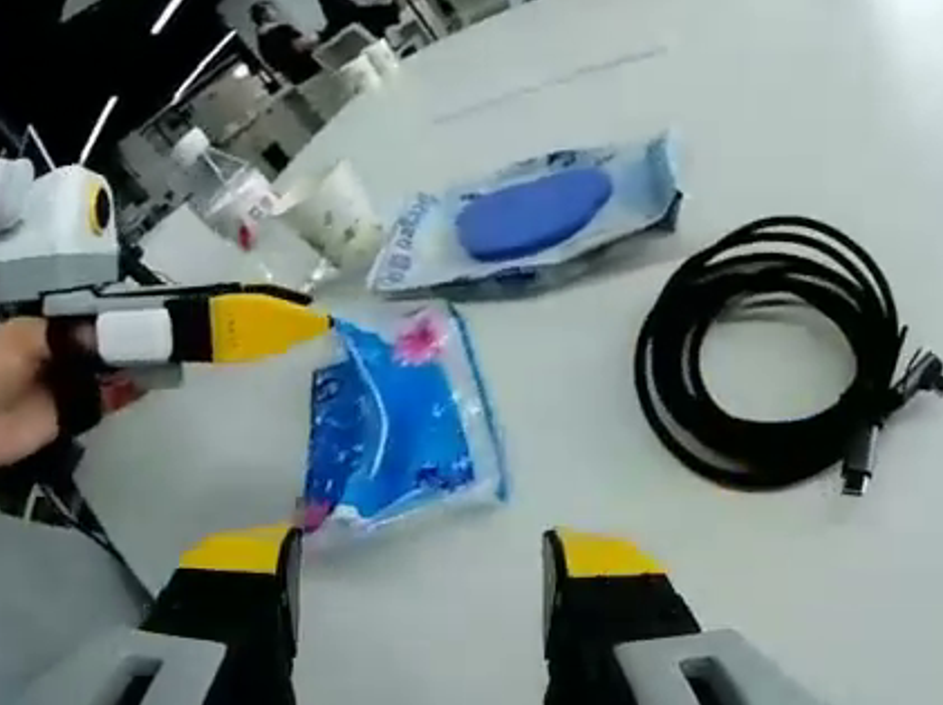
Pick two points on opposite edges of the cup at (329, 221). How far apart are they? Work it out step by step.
Physical size ≈ 6.1 cm
Opposite edges: (300, 236), (370, 201)
Size in the image = √((370 − 300)² + (236 − 201)²) = 78 px
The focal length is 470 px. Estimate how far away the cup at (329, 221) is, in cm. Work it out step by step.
Depth = focal length × physical size / size in the image = 470 × 6.1 / 78 = 36.8 cm
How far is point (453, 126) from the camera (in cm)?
50.2
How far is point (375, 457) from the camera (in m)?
0.199
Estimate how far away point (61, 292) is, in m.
0.176
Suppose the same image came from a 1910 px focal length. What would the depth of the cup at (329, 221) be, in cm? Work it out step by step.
Depth = focal length × physical size / size in the image = 1910 × 6.1 / 78 = 149.4 cm
